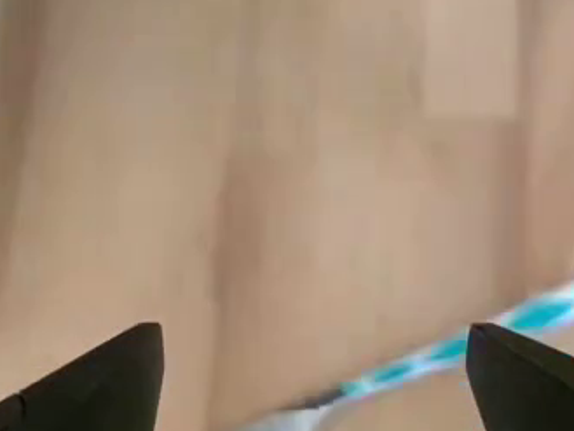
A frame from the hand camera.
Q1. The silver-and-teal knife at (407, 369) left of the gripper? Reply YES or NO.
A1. NO.

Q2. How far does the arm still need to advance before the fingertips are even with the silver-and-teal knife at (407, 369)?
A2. 11.4 cm.

